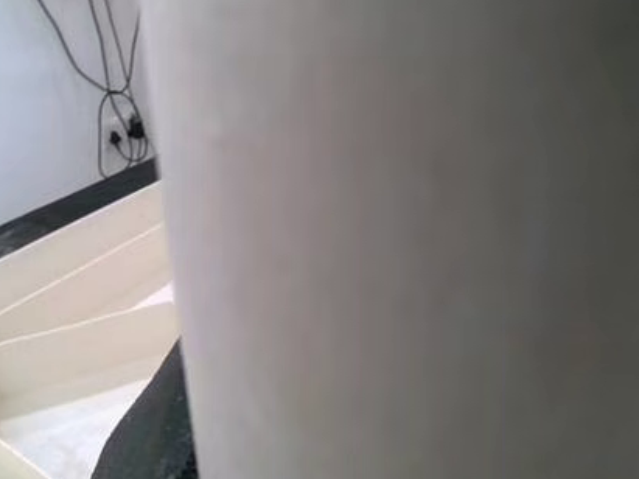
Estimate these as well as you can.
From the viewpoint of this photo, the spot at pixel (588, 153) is 4cm away.
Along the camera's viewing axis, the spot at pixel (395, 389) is 5cm out.
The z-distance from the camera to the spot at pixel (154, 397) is 7cm.
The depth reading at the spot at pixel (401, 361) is 5cm.
